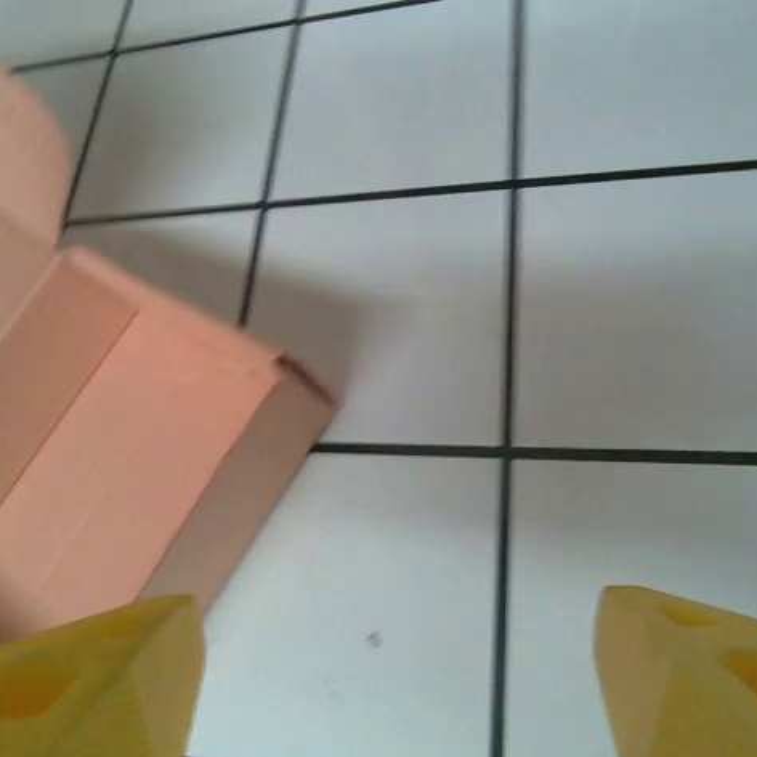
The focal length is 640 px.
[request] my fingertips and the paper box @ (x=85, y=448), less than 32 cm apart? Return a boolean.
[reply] True
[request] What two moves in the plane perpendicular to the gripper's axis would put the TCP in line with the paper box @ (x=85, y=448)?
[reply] Left: 11.6 cm, down: 5.4 cm
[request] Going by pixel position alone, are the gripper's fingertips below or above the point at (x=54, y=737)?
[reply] Above
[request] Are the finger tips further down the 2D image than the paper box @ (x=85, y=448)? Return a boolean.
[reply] True
